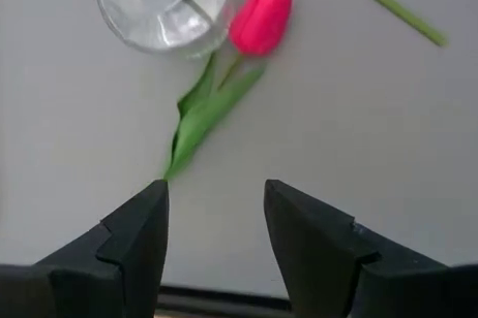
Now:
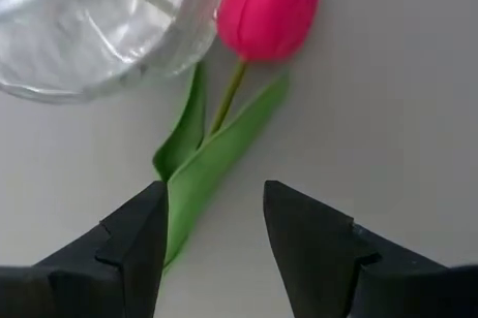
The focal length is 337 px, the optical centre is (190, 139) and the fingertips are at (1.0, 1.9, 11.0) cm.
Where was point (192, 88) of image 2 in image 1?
[208, 65]
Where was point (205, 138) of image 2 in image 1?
[211, 93]
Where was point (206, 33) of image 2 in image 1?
[222, 34]
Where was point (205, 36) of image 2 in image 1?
[221, 36]
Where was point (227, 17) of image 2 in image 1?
[234, 28]
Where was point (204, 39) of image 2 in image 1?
[220, 38]
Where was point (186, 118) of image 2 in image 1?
[200, 83]
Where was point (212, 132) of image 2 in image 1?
[215, 92]
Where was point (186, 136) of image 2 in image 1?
[199, 93]
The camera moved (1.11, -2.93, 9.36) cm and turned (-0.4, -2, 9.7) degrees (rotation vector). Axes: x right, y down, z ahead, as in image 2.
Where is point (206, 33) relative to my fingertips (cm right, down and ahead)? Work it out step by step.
In image 1: (222, 34)
Lens distortion: small, but there's too little parallax to triangulate reliably
Estimated depth ≈ 12.6 cm
Right of the camera = (x − centre x) × depth / focal length = (206 − 190) × 12.6 / 337 = 0.6 cm
Down from the camera = (y − centre y) × depth / focal length = (33 − 139) × 12.6 / 337 = -4.0 cm
Offset = (right, down, depth) − fingertips = (0.6, -4.0, 12.6) − (1.0, 1.9, 11.0) = (-0.4, -5.9, 1.6) cm
Between the fingers? no
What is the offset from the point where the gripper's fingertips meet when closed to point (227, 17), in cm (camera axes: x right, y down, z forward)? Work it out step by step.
In image 1: (234, 28)
Lens distortion: small
With the camera's turn undone = (234, 28) rotated by (0.4, 2, -9.7) degrees = (226, 18)
Parallax in x = 226 − 227 = -1 px, too small to triangulate
Estimated depth ≈ 11.2 cm
Right of the camera = (x − centre x) × depth / focal length = (227 − 190) × 11.2 / 337 = 1.2 cm
Down from the camera = (y − centre y) × depth / focal length = (17 − 139) × 11.2 / 337 = -4.1 cm
Offset = (right, down, depth) − fingertips = (1.2, -4.1, 11.2) − (1.0, 1.9, 11.0) = (0.2, -6.0, 0.2) cm
Between the fingers? no
